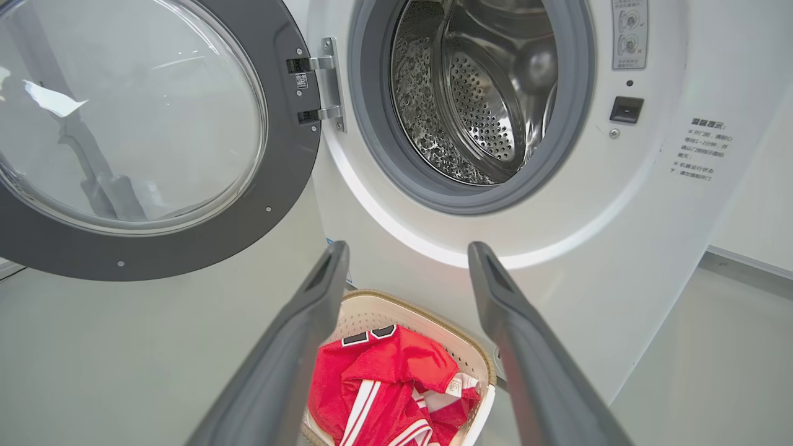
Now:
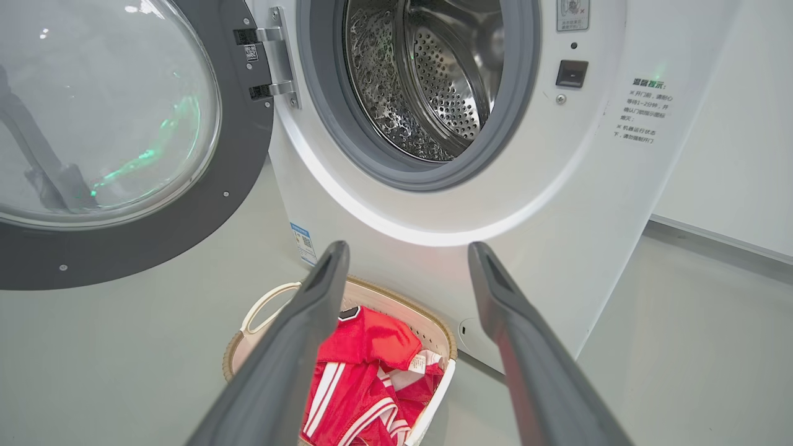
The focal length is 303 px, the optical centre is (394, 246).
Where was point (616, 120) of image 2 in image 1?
[672, 157]
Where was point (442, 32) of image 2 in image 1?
[479, 56]
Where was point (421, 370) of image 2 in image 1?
[457, 394]
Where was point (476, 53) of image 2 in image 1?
[513, 77]
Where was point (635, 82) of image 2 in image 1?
[694, 121]
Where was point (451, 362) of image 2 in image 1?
[490, 387]
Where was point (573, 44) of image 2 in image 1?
[629, 82]
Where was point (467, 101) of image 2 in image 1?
[502, 123]
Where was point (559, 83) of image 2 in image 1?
[612, 118]
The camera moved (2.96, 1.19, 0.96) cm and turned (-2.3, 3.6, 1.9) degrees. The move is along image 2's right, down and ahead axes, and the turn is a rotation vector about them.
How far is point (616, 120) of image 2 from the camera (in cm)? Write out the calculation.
Match in image 1: (672, 157)
Lens distortion: too large to triangulate
Depth by eye ≈ 23.2 cm
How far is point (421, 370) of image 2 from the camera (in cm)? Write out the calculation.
Match in image 1: (457, 394)
Lens distortion: small
Corrected for the turn = (457, 394) rotated by (2.3, -3.6, -1.9) degrees = (441, 376)
Shift in x = 441 − 421 = 20 px
Pixels from centre = 441 − 394 = 47 px
Depth = (focal length × move right − pixels from centre × move ahead) / shift = (303 × 2.96 − 47 × 0.96) / 20 = (896.88 − 45.12) / 20 = 851.76 / 20 = 42.6 cm
